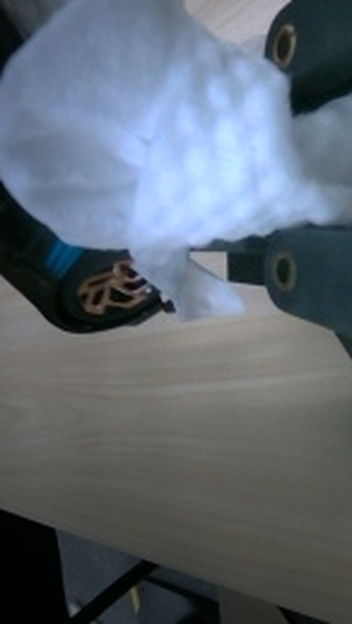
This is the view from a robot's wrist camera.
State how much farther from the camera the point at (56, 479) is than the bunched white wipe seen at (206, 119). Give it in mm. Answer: 261
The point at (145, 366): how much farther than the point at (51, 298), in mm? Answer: 147
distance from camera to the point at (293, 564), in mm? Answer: 206
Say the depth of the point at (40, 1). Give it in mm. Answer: 63
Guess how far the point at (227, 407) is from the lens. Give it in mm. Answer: 211
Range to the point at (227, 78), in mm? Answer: 67
